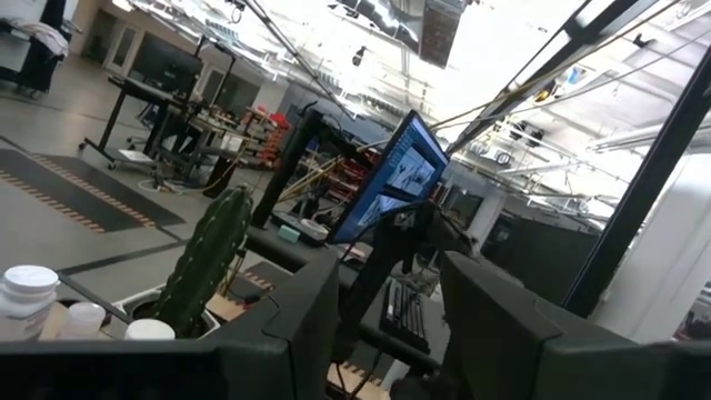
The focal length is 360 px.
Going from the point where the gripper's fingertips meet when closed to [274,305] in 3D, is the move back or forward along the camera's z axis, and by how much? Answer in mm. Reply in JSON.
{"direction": "back", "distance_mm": 39}

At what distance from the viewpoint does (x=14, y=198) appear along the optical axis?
235.3 centimetres

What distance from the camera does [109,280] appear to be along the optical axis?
2051 mm

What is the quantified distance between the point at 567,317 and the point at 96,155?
15.344 ft

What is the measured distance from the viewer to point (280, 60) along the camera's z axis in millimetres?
5087

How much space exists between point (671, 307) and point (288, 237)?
13.091 feet

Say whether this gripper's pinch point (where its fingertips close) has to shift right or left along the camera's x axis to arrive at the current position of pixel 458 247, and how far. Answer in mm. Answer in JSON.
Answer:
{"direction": "right", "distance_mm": 131}

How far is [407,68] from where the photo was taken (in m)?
4.778

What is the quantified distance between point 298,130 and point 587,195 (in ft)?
15.557

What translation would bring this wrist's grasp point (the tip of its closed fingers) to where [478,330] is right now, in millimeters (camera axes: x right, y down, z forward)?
(17, 9, -30)

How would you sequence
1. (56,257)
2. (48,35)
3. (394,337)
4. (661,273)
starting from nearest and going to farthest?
(394,337), (56,257), (661,273), (48,35)

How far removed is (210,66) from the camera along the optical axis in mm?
4625

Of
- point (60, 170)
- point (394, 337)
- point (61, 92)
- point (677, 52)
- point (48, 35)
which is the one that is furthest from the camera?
point (61, 92)

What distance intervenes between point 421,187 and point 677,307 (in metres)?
3.510

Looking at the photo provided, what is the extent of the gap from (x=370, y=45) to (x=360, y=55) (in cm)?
18.4

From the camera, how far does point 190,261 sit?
0.501 m

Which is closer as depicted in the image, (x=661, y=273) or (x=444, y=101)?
(x=661, y=273)

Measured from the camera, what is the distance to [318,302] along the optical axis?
0.074m

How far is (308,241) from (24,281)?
83.0 cm

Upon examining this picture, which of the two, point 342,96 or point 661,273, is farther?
point 342,96

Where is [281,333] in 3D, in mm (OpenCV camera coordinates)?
(-13, 22, 59)

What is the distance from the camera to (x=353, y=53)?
16.099 ft

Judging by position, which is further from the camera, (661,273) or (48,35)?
(48,35)

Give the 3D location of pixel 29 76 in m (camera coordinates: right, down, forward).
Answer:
(-3.949, -1.527, 4.276)

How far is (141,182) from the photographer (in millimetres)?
3684

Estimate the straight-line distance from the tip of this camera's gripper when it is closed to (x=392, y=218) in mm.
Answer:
514

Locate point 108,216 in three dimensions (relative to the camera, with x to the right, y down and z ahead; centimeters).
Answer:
(-191.8, 9.7, 273.2)
